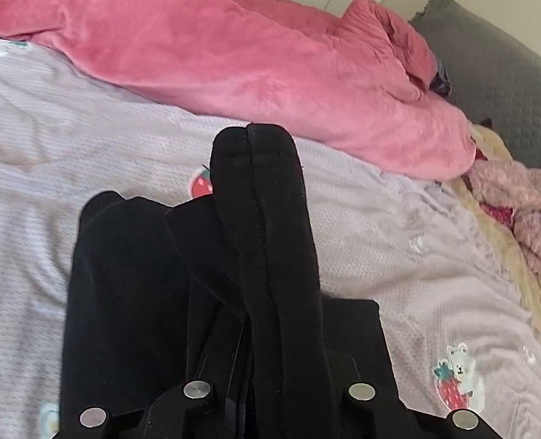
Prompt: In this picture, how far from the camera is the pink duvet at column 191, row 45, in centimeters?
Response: Maybe 35.5 centimeters.

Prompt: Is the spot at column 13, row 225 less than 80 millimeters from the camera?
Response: no

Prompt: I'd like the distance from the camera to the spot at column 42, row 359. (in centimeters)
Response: Around 16.0 centimeters.

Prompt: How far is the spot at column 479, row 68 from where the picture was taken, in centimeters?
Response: About 128.3 centimeters.

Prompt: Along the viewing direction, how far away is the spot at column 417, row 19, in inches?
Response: Depth: 64.8 inches.

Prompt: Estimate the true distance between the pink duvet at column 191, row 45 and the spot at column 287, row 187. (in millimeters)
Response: Somewhere around 335 millimeters.

